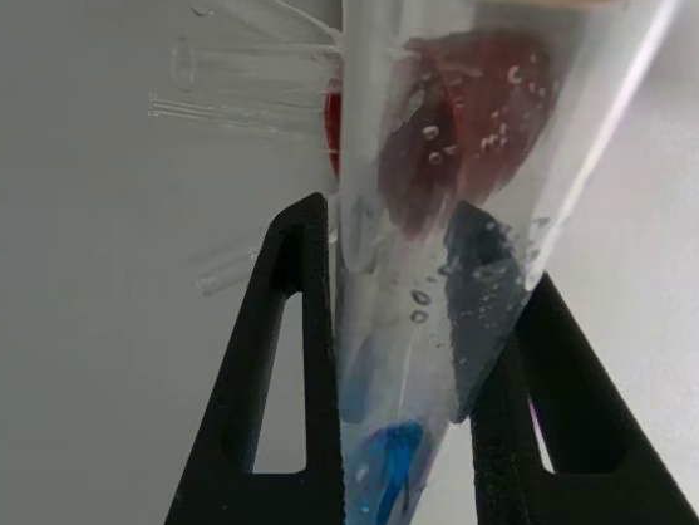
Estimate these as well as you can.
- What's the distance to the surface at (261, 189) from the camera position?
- 48.0 cm
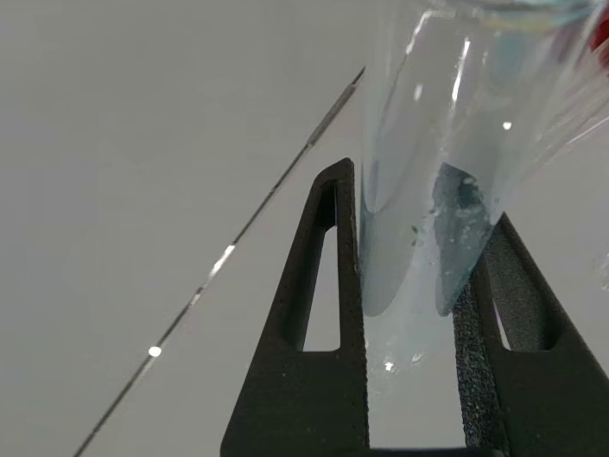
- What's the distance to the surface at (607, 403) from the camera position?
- 7.1 cm
